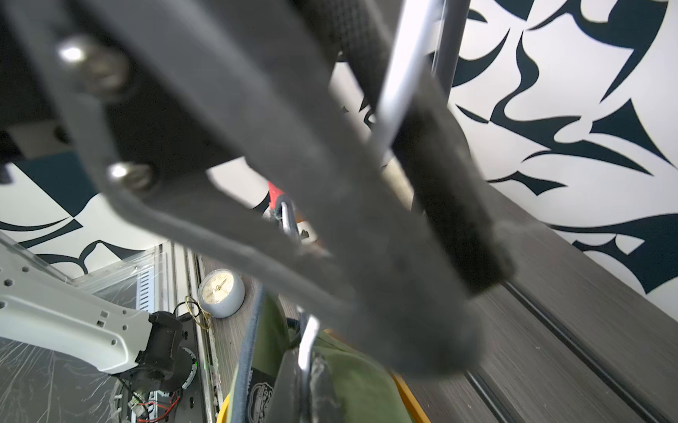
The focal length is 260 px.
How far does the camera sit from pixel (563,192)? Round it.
Around 56 cm.
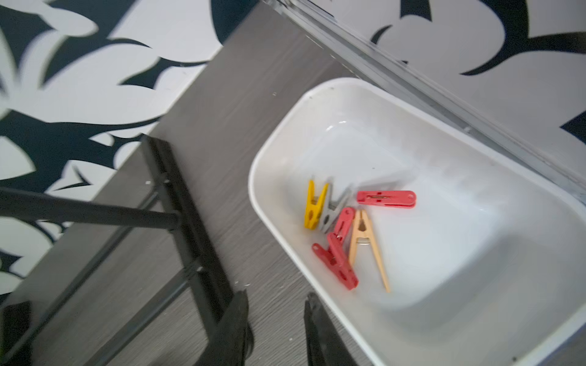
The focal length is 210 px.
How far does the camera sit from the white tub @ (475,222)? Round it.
Around 19 cm.
